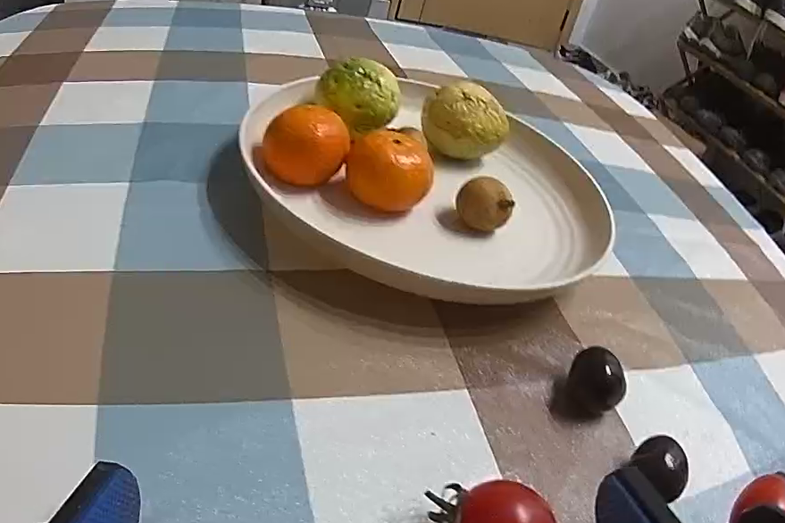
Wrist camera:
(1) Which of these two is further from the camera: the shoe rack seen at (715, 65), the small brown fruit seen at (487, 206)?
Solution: the shoe rack
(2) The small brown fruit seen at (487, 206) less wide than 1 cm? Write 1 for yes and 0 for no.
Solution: 0
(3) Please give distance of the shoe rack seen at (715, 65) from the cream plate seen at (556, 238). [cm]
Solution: 185.9 cm
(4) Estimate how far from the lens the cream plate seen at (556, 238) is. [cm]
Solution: 31.9 cm
